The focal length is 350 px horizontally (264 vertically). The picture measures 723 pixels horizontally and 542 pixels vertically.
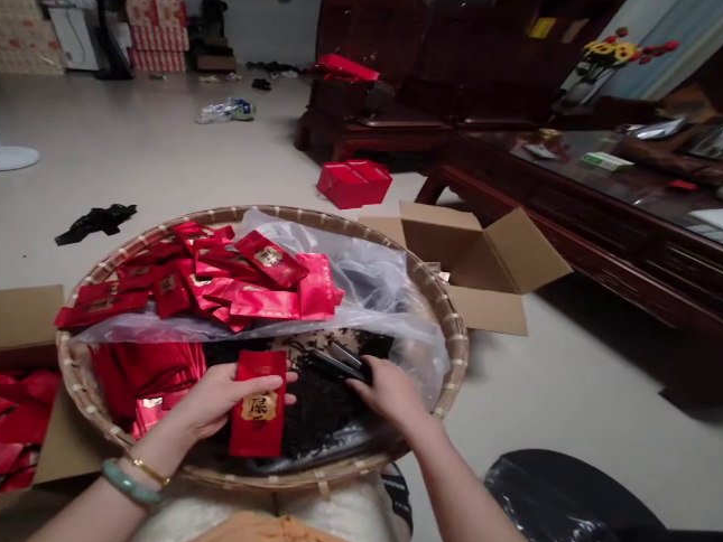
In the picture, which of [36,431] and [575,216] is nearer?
[36,431]

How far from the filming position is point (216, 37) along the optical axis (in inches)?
151.78

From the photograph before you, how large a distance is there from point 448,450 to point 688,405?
133.2 centimetres

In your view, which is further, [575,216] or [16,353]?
[575,216]

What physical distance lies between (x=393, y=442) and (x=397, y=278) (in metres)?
0.337

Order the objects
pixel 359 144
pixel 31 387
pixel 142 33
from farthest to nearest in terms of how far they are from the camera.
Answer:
pixel 142 33 > pixel 359 144 > pixel 31 387

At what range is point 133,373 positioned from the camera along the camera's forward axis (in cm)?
44.4

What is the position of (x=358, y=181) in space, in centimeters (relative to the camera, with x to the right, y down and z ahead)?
(-2.6, -58.1, 170.7)

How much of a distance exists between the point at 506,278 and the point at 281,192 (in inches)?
45.14

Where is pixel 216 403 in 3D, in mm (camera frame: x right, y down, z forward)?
(-147, 177, 343)

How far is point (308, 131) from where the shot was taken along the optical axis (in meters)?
2.124

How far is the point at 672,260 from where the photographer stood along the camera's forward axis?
49.88 inches

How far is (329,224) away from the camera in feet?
2.680

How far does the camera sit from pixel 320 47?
1872 millimetres

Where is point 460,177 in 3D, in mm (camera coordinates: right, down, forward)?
(394, -523, 1547)

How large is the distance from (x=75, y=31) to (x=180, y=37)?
3.437 feet

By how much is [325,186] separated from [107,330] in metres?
1.489

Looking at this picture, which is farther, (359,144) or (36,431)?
(359,144)

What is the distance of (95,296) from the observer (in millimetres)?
521

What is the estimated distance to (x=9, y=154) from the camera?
1459 millimetres

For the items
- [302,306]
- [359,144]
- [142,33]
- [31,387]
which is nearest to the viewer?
[302,306]

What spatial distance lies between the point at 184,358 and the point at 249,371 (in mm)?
178

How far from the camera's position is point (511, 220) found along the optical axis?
1217mm
